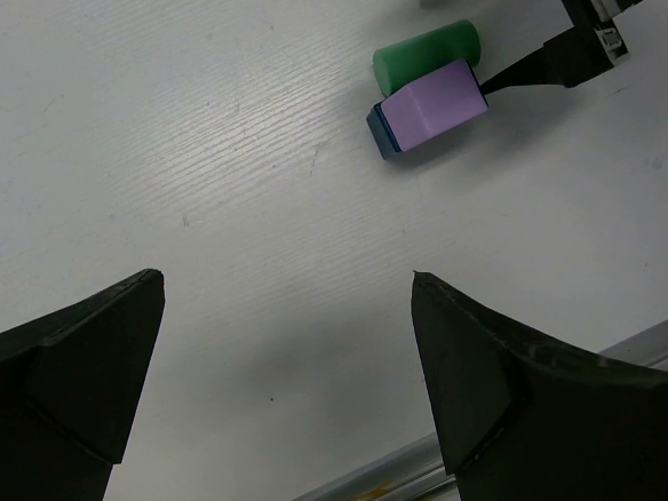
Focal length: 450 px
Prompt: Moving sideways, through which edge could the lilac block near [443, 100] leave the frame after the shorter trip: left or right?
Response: Right

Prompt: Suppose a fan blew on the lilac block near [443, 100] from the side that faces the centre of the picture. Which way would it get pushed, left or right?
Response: Right

